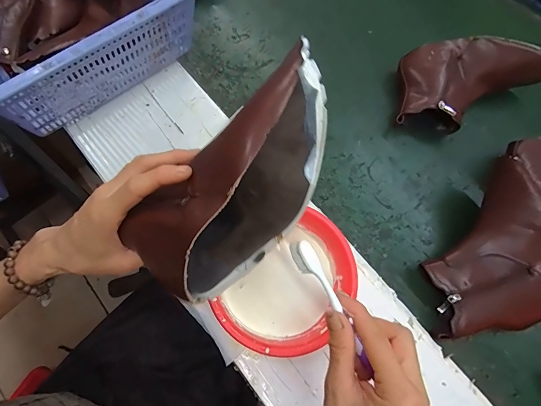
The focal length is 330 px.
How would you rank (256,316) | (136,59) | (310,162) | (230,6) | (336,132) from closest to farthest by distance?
1. (310,162)
2. (256,316)
3. (136,59)
4. (336,132)
5. (230,6)

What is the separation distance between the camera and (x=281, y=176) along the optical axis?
31.5 centimetres

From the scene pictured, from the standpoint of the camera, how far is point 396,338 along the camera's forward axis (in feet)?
0.976

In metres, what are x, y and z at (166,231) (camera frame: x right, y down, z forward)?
(-0.082, 0.022, 0.250)

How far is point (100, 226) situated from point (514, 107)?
0.790 m

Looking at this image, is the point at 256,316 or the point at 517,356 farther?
the point at 517,356

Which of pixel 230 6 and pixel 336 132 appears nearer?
pixel 336 132

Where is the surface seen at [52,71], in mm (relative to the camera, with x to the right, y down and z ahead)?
(-283, -170, 398)

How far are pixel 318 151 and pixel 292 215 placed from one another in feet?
0.211

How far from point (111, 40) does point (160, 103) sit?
5.81 inches

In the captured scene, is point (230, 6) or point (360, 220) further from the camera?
point (230, 6)

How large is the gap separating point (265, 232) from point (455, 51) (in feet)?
1.795

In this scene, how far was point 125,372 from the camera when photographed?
1.429 ft

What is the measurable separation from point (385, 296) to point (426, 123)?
35.4cm

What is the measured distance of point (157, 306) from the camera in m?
0.521

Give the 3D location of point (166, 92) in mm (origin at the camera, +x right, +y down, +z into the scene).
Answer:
(-188, -199, 575)

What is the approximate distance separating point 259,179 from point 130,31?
30.8cm

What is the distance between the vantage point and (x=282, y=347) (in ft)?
1.336

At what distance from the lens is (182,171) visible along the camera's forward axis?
253mm

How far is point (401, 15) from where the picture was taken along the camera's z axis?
77.3 cm

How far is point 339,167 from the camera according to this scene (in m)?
0.611

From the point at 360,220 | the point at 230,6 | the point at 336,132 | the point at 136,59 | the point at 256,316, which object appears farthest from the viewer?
the point at 230,6

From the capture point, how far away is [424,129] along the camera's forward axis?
0.657m
